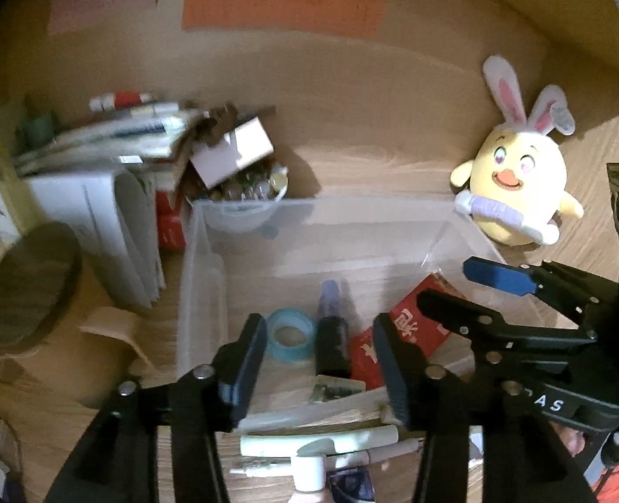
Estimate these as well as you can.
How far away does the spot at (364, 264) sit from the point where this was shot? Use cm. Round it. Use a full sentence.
Relative to the camera, the spot at (364, 264) sits at a depth of 28 cm.
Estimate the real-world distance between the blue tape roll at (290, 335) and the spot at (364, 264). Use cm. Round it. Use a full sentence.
From the blue tape roll at (290, 335) to the spot at (364, 264) it is 12 cm.
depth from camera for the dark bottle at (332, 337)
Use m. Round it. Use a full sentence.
The dark bottle at (332, 337) is at a depth of 0.18 m.
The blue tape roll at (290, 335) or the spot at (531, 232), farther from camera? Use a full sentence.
Of the blue tape roll at (290, 335) and the spot at (531, 232), the one farther from the camera is the spot at (531, 232).
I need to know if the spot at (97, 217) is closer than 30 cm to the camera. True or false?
True.
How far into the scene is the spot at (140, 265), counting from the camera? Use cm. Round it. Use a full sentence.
The camera is separated from the spot at (140, 265) by 18 cm.
